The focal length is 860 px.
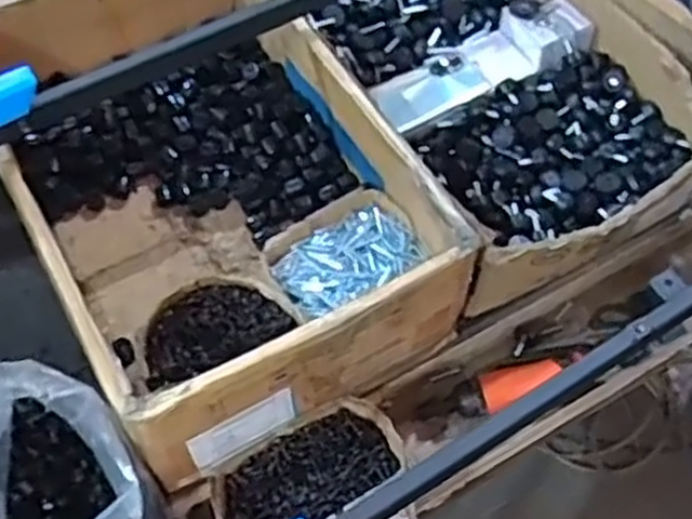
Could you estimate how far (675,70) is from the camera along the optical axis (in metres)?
0.949

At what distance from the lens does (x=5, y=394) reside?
71.9 centimetres

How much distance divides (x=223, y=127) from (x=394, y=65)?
0.715 feet

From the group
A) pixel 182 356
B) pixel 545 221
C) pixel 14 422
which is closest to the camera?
pixel 14 422

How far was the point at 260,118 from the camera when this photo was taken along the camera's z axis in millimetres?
1010

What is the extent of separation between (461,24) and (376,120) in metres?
0.298

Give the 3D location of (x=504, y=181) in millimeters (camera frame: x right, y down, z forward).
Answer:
(177, -88, 948)

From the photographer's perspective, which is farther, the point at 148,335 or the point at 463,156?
the point at 463,156

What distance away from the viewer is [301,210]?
3.195 ft

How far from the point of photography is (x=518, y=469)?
5.030 ft

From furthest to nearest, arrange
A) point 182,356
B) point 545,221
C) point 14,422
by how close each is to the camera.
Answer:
point 545,221
point 182,356
point 14,422

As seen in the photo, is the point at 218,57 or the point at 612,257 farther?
the point at 218,57

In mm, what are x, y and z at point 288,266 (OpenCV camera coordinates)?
(-59, 7, 888)

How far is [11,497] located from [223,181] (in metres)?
0.415

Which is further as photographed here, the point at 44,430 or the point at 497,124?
the point at 497,124

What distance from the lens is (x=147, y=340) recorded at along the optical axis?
83.0cm

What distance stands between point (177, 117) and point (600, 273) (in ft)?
1.719

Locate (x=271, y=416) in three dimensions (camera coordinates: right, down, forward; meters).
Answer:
(-0.067, 0.143, 0.790)

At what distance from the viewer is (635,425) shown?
1556 mm

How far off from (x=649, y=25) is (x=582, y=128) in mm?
145

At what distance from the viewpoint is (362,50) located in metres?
1.029

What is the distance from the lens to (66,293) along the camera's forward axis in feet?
2.393

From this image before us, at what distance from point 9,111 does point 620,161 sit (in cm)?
63.4
